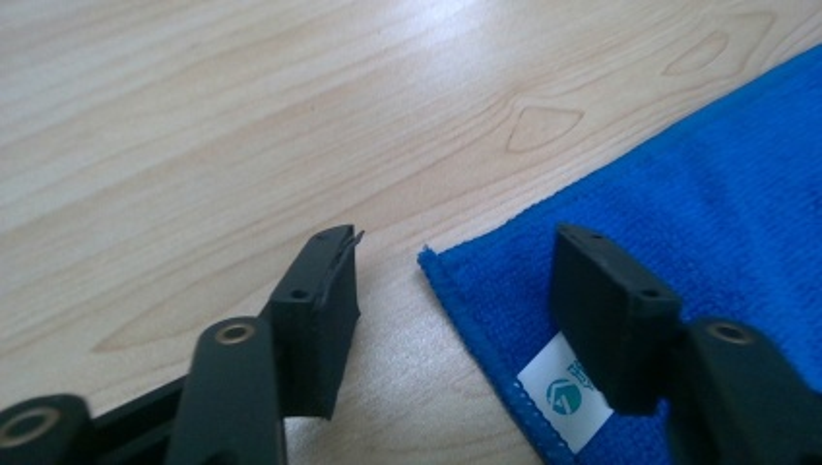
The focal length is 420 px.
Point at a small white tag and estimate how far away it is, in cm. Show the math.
Pixel: (569, 402)
Edges: (538, 354), (592, 434)
Size in the image = √((592 - 538)² + (434 - 354)²) = 97 px
Actual size ≈ 2.2 cm
Depth = focal length · actual size / size in the image = 420 · 2.2 / 97 = 9.5 cm
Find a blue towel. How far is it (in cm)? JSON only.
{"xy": [706, 200], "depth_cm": 12.4}
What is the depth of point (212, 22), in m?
0.16
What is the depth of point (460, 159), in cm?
13.2
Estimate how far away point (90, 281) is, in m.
0.11
